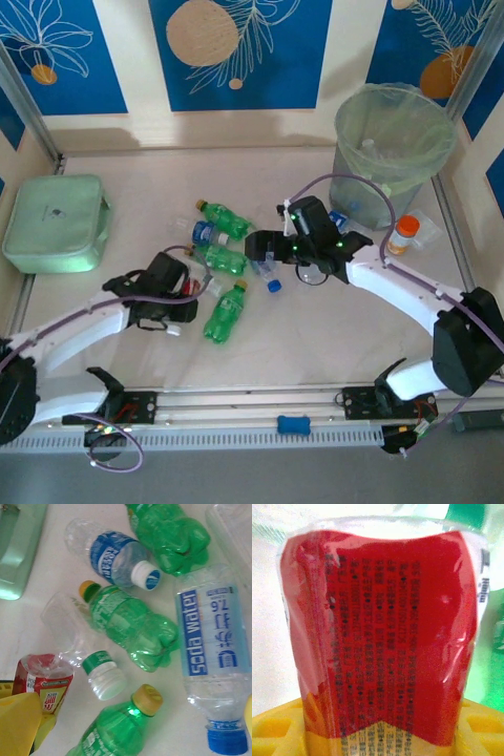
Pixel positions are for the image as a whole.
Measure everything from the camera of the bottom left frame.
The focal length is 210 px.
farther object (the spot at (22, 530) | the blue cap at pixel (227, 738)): the spot at (22, 530)
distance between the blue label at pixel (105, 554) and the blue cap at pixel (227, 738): 224 mm
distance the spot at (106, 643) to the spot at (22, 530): 313 mm
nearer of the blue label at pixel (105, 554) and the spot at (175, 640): the spot at (175, 640)
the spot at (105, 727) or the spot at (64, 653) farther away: the spot at (64, 653)
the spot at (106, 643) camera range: 283 mm
